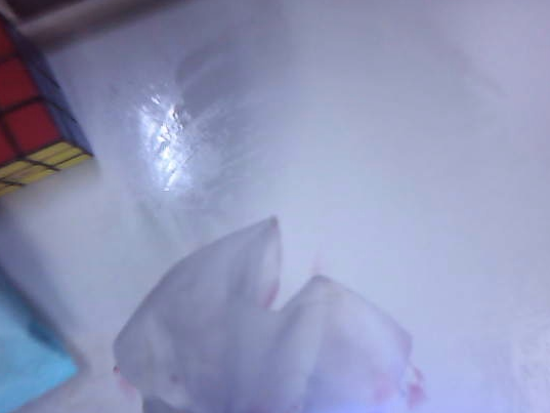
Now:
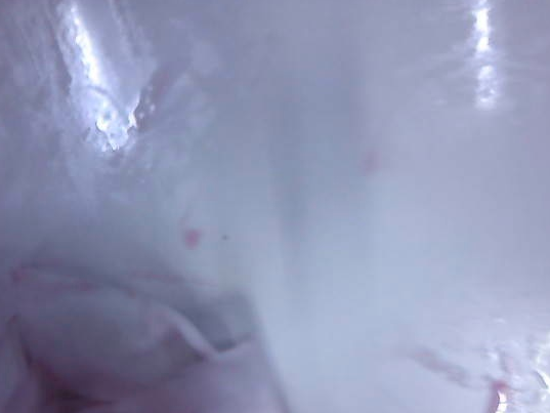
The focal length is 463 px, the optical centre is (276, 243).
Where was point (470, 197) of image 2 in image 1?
[377, 277]
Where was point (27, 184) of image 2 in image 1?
[137, 304]
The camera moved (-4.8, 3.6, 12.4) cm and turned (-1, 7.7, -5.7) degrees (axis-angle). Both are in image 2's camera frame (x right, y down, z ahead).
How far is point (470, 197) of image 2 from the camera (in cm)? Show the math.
Match in image 1: (377, 277)
Lens distortion: small
Corrected for the turn = (377, 277) rotated by (1, -7.7, 5.7) degrees = (310, 275)
Disparity in x = 310 - 470 = -160 px
Pixels from centre = 310 - 276 = 34 px
Depth = (focal length * move right - pixels from centre * move ahead) / disparity = (463 * (-4.8) - 34 * 12.4) / (-160) = (-2222.4 - 421.6) / (-160) = -2644 / (-160) = 16.5 cm
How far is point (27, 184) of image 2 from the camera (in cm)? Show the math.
Match in image 1: (137, 304)
Lens distortion: small
Corrected for the turn = (137, 304) rotated by (1, -7.7, 5.7) degrees = (61, 281)
Disparity in y = 281 - 184 = 97 px
Pixels from centre = 281 - 243 = 38 px
Depth = (focal length * move down - pixels from centre * move ahead) / disparity = (463 * 3.6 - 38 * 12.4) / 97 = (1666.8 - 471.2) / 97 = 1195.6 / 97 = 12.3 cm
